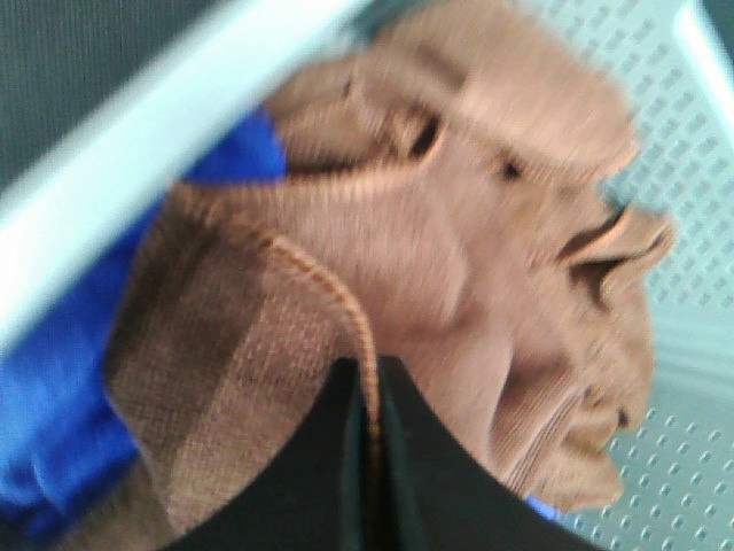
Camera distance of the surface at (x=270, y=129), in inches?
approximately 7.3 inches
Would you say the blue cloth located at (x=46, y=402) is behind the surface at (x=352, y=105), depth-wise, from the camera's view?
no
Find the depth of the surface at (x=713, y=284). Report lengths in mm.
approximately 251 millimetres
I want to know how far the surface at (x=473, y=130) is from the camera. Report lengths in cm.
approximately 19.1 centimetres
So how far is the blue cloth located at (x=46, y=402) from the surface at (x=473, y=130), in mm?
approximately 147 millimetres
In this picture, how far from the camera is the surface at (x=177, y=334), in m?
approximately 0.136 metres
